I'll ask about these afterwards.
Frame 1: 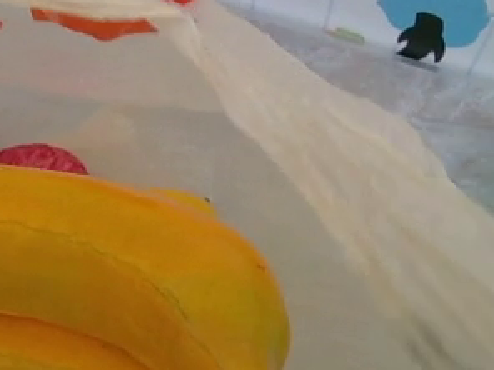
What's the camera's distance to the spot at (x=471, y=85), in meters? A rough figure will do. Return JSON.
{"value_m": 0.53}
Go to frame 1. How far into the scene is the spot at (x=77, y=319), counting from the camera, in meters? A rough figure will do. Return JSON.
{"value_m": 0.14}
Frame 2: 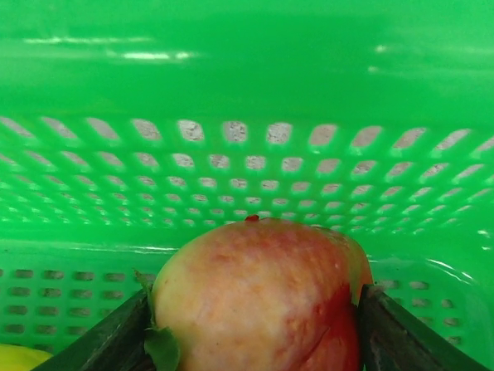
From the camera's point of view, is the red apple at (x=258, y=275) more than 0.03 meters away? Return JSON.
{"value": true}
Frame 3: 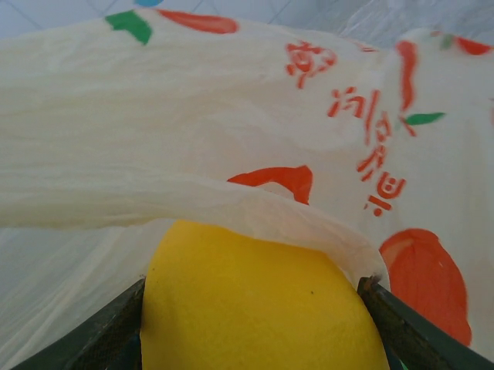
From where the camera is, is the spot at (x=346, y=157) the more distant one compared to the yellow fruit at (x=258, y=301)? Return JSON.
{"value": true}
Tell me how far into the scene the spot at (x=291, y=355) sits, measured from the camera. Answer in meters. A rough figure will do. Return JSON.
{"value_m": 0.06}
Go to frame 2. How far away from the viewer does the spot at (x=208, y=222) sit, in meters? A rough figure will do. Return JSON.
{"value_m": 0.11}
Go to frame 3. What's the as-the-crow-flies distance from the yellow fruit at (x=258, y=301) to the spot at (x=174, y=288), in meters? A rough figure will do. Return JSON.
{"value_m": 0.02}
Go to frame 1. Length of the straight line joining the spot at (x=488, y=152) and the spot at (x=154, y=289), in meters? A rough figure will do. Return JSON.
{"value_m": 0.40}
